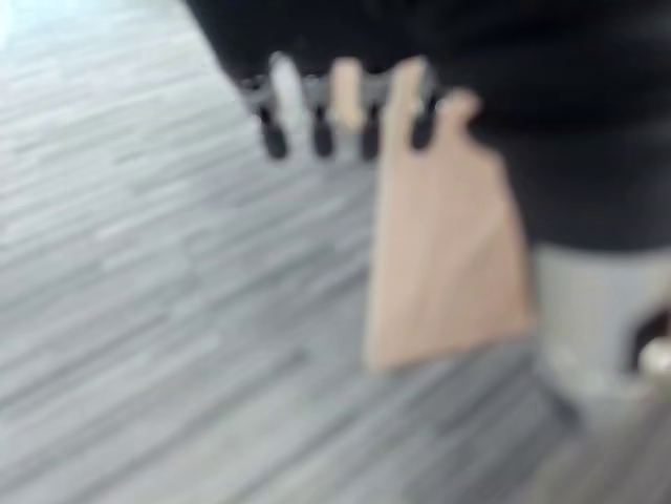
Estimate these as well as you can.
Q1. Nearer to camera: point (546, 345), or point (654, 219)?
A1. point (654, 219)

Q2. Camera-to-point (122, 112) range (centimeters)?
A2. ~86.9 centimetres

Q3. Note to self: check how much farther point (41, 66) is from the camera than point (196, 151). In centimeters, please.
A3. ~25.0 centimetres

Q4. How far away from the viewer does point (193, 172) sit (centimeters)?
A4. ~73.3 centimetres

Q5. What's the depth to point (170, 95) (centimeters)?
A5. ~92.4 centimetres

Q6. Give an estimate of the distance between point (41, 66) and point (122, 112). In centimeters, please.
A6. ~47.0 centimetres

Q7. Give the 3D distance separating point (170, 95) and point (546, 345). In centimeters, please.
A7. ~110.9 centimetres

